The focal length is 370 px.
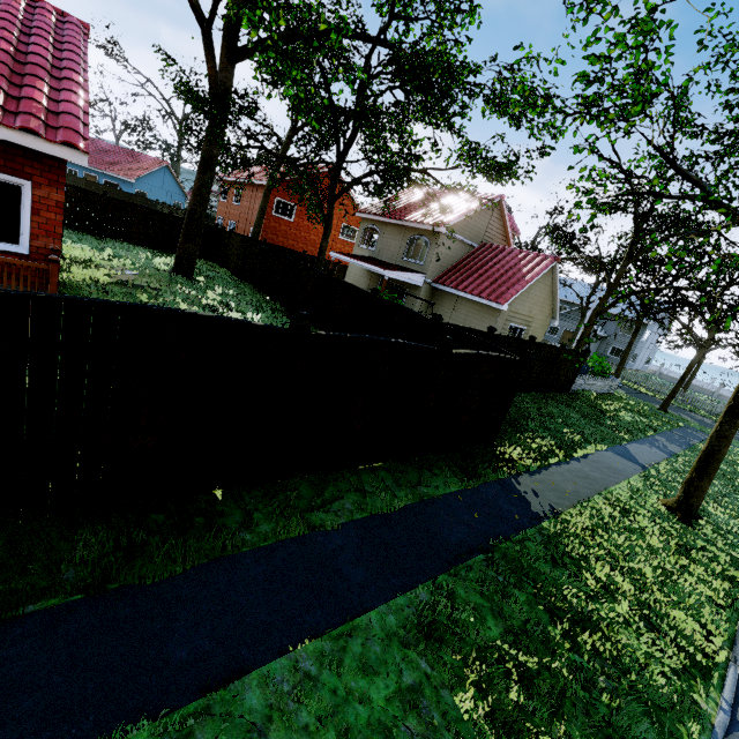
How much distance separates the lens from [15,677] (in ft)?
8.86

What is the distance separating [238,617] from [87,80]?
11.4 metres

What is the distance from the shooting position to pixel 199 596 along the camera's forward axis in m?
3.66

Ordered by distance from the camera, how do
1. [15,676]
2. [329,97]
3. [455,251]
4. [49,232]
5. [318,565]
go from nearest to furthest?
[15,676] → [318,565] → [49,232] → [329,97] → [455,251]

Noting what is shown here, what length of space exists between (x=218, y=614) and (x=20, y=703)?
4.56 feet

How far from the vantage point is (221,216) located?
129ft

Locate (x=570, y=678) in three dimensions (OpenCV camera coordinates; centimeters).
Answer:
(222, 340, 407)

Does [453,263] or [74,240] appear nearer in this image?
[74,240]

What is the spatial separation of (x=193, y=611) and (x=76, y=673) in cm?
89

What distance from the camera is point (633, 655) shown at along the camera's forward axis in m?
4.74

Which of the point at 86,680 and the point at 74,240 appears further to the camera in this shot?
the point at 74,240

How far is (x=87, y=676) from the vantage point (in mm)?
2830

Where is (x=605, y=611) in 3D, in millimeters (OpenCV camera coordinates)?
(3375, 3458, 5281)

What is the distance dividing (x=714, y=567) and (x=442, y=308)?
57.0 ft

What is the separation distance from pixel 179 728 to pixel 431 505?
440 cm

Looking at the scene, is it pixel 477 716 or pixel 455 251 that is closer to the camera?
pixel 477 716

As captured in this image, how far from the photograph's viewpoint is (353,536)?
509 centimetres

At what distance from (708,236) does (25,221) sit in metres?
12.5

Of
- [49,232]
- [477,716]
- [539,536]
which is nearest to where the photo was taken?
[477,716]

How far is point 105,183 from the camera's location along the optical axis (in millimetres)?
41906

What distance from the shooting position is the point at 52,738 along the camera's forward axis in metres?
2.47

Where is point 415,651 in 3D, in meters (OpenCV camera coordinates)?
(0.47, 2.92, 3.82)

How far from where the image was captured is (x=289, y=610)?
3812mm
